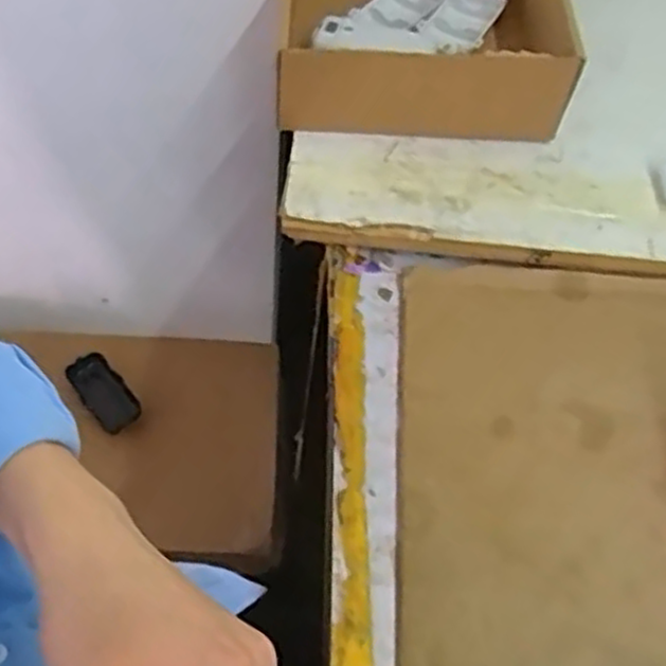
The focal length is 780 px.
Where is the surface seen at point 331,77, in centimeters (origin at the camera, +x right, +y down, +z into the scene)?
(-0.3, -17.2, 53.7)

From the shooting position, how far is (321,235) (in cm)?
54.2

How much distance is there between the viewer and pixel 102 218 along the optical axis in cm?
76.4

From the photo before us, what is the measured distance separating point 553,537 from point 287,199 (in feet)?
0.90

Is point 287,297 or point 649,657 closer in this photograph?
point 649,657

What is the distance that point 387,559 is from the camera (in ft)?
1.39

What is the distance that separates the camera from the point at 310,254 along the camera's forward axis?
0.90 m

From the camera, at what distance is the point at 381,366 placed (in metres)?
0.50

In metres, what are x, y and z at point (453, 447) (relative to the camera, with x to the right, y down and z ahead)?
(0.068, 0.067, 0.465)

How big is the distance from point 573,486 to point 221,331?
0.55 meters

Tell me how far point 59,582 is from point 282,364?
68.1cm

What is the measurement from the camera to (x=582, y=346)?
0.51 metres

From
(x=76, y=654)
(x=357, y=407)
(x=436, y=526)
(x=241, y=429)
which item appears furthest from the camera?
(x=241, y=429)

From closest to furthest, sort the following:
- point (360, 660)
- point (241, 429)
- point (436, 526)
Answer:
point (360, 660) < point (436, 526) < point (241, 429)

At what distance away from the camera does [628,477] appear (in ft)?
1.51

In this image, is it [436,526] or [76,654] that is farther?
[436,526]

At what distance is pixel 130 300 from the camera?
889 mm

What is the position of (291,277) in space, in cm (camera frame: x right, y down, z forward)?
(-5.3, -6.4, 92.9)

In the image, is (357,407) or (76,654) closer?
(76,654)

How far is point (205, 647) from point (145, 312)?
0.68m

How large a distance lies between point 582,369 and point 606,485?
0.08 m

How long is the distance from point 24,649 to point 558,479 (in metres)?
0.30

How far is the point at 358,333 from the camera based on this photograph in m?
0.52
